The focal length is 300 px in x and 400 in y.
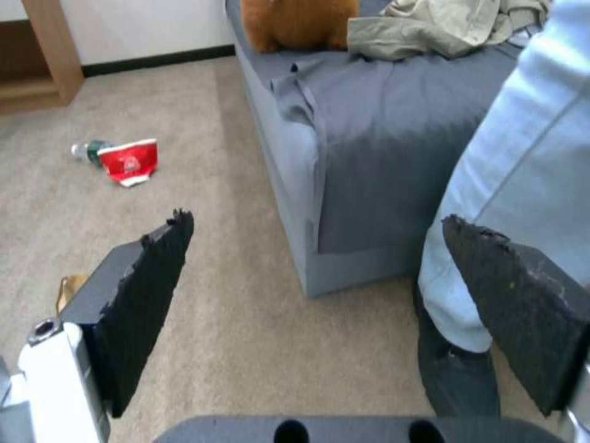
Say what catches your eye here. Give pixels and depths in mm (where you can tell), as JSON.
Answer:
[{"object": "red-and-white carton", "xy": [131, 160], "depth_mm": 941}, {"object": "small clear bottle", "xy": [90, 149]}]

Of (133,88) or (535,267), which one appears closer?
(535,267)

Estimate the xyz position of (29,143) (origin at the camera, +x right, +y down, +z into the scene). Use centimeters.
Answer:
(-102.6, -23.0, 114.8)

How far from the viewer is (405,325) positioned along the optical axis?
615 millimetres

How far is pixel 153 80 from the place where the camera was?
61.81 inches

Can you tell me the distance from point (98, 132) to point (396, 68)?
1.163 meters

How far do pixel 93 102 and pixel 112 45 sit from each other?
1.146ft

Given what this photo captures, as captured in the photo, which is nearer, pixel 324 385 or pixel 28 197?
pixel 324 385

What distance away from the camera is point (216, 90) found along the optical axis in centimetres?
144.5

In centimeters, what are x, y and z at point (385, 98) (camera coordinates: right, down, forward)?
(15.1, -15.9, 50.9)

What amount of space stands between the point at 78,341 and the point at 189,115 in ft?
4.384

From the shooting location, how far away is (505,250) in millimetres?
96

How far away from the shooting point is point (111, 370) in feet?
0.225

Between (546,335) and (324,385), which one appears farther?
(324,385)

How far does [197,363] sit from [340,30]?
1.959 ft

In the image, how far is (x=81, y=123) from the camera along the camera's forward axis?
1251mm

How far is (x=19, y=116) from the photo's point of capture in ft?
4.301

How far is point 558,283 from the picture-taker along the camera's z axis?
0.083m
